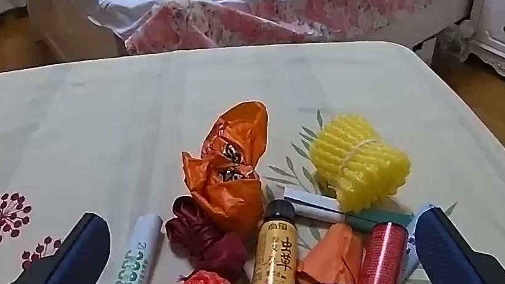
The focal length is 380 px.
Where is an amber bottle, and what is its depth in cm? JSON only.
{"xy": [275, 259], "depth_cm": 19.8}
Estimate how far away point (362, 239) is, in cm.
23.4
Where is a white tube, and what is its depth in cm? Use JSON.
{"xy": [133, 265], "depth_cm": 20.1}
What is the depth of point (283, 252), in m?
0.204
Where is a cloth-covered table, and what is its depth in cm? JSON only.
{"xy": [10, 130], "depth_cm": 32.2}
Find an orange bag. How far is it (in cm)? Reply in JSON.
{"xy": [232, 167], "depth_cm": 23.9}
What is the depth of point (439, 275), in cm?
8.9
